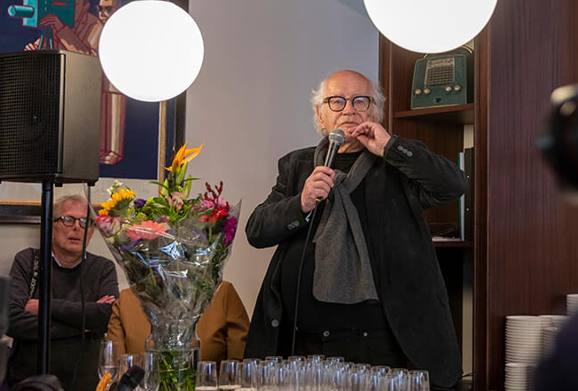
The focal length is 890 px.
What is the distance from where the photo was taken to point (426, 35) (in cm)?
220

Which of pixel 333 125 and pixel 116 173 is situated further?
pixel 116 173

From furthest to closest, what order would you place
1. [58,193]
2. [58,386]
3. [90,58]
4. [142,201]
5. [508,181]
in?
[58,193]
[508,181]
[90,58]
[142,201]
[58,386]

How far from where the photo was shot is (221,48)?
4.40m

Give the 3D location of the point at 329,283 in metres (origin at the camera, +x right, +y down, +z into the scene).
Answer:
(0.13, 0.29, 2.93)

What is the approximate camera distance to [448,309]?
3.04 meters

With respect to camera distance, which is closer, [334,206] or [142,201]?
[142,201]

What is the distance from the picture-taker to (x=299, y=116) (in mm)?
4540

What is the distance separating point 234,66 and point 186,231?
2185 mm

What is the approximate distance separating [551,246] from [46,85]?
2001 mm

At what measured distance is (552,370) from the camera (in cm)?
57

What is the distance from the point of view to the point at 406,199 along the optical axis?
309cm

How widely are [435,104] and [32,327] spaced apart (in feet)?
6.17

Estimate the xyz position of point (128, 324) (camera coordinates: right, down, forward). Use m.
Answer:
(-0.59, 0.47, 3.26)

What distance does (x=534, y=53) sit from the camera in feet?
11.4

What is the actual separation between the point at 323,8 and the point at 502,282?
6.35 ft

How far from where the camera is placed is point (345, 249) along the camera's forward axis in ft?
9.88

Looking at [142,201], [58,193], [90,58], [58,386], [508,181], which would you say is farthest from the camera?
[58,193]

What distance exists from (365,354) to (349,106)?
34.3 inches

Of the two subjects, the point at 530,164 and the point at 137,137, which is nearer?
the point at 530,164

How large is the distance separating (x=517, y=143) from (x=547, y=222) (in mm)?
341

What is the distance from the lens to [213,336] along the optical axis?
332cm

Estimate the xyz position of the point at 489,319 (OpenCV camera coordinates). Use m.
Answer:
(0.75, 0.46, 3.29)
